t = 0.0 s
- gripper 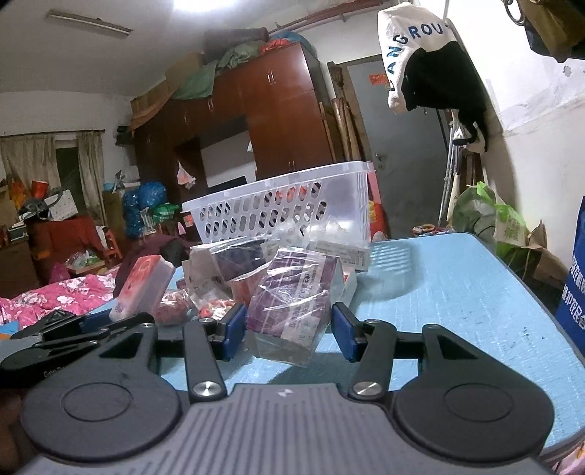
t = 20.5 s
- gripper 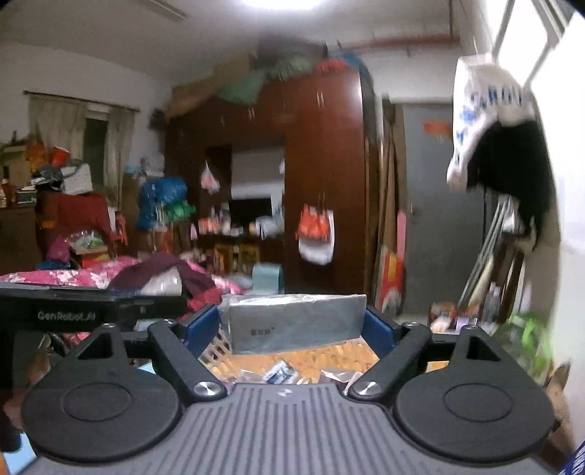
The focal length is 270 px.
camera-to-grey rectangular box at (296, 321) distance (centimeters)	12
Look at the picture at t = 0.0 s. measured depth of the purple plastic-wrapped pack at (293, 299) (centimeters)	13
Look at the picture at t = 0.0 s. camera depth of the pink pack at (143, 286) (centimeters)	21
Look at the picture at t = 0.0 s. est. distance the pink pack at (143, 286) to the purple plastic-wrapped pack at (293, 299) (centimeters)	15
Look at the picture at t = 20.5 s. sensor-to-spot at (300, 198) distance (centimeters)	251
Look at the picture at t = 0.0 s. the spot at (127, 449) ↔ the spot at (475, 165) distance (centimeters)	163
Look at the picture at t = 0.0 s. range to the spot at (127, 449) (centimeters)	3
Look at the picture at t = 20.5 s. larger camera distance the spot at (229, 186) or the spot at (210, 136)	spot at (229, 186)
